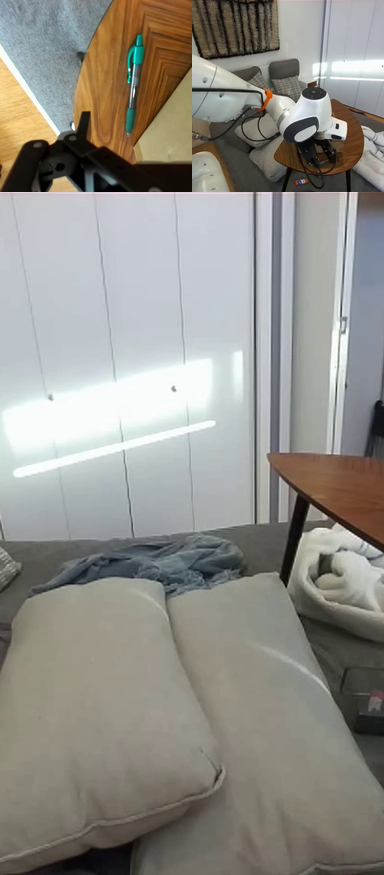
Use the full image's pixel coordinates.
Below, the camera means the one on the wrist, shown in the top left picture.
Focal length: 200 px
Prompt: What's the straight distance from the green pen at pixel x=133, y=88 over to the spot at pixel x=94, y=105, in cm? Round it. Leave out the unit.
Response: 5

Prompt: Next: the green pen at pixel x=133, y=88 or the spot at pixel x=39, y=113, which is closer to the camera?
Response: green pen at pixel x=133, y=88

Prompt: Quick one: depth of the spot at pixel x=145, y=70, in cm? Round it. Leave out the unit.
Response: 21

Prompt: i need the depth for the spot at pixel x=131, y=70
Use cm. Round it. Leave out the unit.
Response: 21

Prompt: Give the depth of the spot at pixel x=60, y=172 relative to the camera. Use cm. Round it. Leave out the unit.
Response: 12

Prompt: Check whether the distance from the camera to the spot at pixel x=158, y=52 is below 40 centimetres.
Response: yep

